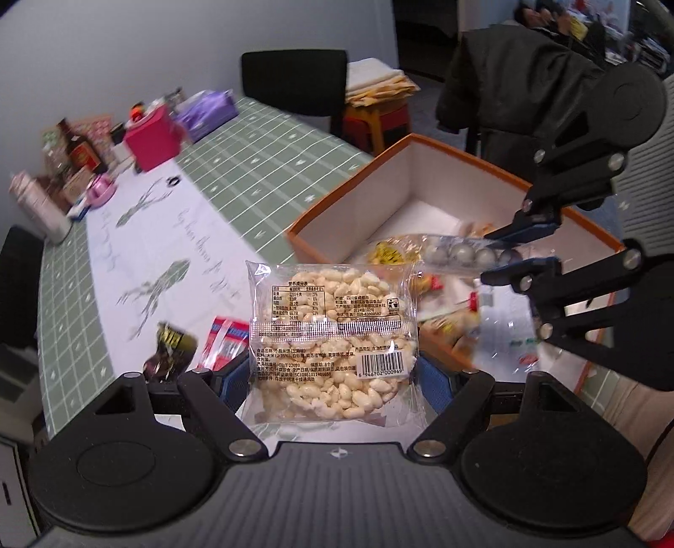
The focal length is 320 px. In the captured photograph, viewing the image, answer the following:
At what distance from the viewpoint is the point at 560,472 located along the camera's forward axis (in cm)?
4.1

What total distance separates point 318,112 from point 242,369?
0.77m

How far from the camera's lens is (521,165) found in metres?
0.59

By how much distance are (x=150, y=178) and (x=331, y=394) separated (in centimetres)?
75.8

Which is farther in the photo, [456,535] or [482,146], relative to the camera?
[482,146]

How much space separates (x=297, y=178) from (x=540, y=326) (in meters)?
0.48

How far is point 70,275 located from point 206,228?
396mm

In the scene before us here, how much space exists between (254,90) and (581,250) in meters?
0.91

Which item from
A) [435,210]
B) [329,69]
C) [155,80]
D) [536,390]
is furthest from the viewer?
[155,80]

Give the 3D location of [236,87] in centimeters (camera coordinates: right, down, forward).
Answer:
(-36.5, -69.2, 93.3)

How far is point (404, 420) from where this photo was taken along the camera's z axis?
0.443ft

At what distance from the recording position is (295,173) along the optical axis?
1.745ft

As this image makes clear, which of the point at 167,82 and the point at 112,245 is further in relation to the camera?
the point at 167,82

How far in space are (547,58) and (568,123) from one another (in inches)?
25.84

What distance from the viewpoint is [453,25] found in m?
2.24

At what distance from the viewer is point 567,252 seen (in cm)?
29.1

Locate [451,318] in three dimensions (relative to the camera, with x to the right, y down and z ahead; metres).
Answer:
(0.124, 0.041, 0.327)

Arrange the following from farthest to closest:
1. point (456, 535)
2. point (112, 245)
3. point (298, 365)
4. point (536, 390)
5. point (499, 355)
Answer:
point (112, 245) > point (499, 355) > point (298, 365) > point (536, 390) > point (456, 535)

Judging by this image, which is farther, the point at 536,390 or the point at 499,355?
the point at 499,355

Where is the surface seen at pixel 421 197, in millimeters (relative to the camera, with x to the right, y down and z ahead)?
(122, -122, 437)

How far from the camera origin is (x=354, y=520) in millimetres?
40

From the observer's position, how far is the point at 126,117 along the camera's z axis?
74.7 cm

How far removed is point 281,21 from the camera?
846 millimetres
